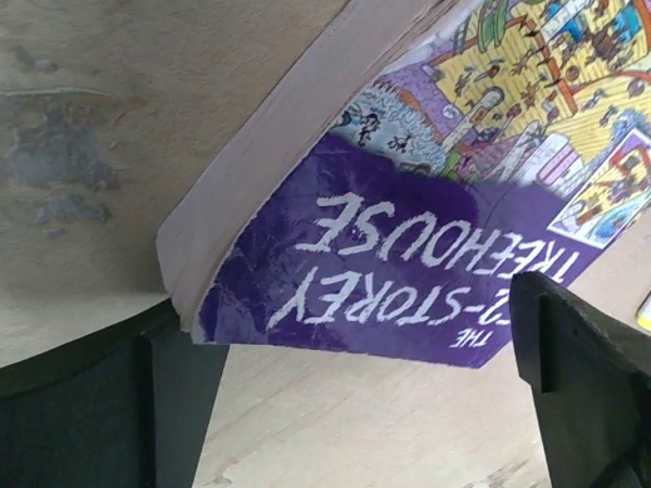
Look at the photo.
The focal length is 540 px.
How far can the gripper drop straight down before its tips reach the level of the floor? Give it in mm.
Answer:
20 millimetres.
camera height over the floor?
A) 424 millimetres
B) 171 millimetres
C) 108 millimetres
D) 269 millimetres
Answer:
C
